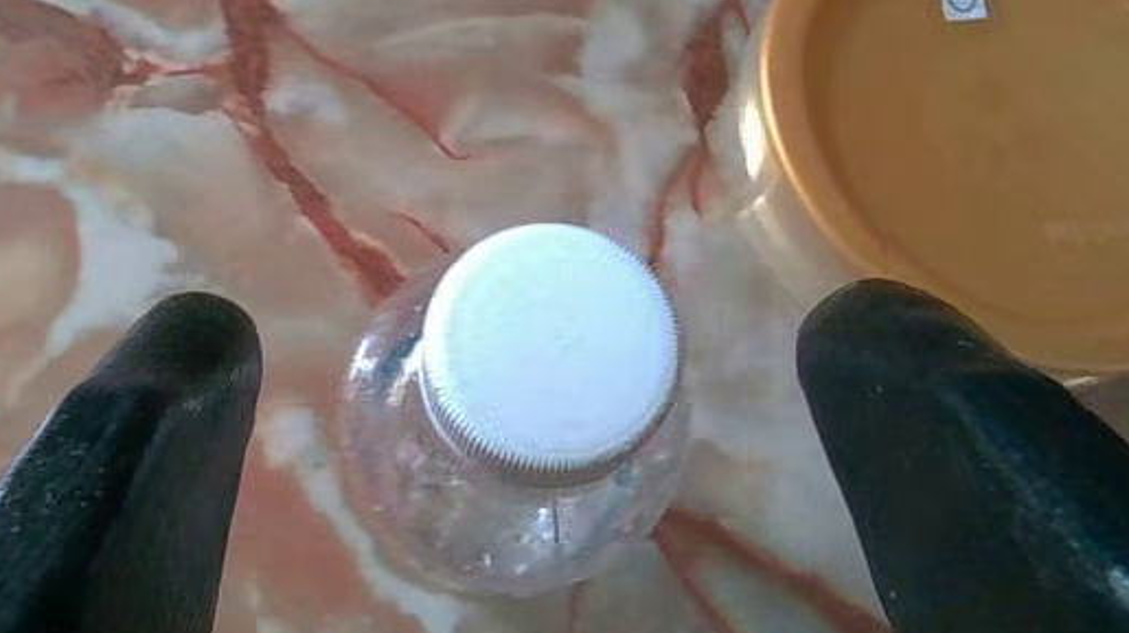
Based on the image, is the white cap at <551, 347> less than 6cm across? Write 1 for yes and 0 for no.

1

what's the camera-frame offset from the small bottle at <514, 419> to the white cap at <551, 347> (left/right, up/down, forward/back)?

right: 0.4cm, up: 0.8cm and forward: 0.3cm

